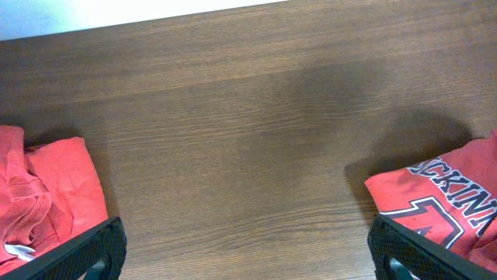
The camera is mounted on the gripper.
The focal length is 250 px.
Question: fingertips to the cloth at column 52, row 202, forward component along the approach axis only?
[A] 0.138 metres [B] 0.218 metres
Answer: B

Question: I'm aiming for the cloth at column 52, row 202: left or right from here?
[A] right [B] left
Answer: B

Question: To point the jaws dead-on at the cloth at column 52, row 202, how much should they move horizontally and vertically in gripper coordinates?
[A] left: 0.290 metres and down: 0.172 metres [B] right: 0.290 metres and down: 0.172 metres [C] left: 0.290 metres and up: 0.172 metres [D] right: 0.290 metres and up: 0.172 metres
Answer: A

